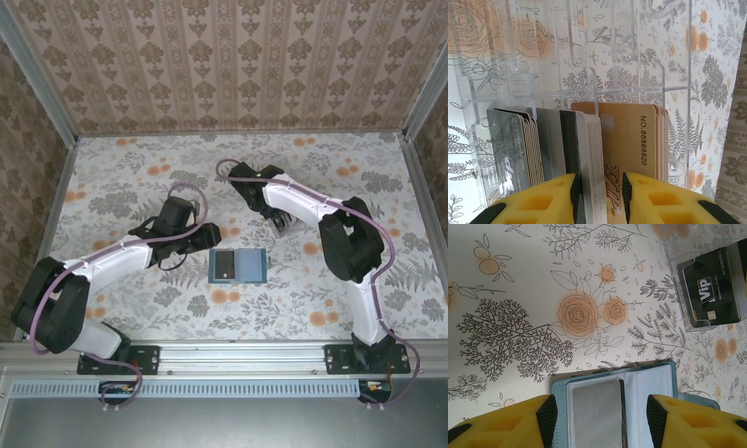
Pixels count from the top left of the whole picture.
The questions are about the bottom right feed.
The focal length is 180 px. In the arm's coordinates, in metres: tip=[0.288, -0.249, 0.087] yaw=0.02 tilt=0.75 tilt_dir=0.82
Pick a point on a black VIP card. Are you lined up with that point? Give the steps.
Black VIP card: pixel (709, 287)
Going straight down, the gripper lands at: (558, 383)
Error right in the picture ≈ 0.188 m
Error up in the picture ≈ 0.102 m
Picture right, in the arm's axes = (cos(yaw), sin(yaw)) = (cos(0.02), sin(0.02)) = (1.000, 0.020)
Picture up, in the arm's axes = (-sin(yaw), cos(yaw)) = (-0.020, 1.000)
Move = error right · picture right + error up · picture up = 0.188 · (1.000, 0.020) + 0.102 · (-0.020, 1.000) = (0.186, 0.106) m
Goal = tip + move = (0.288, -0.249) + (0.186, 0.106) = (0.474, -0.143) m
Length of the move = √(0.186² + 0.106²) = 0.214 m
Lined up (within 0.02 m)? 0.214 ≥ 0.02, so no
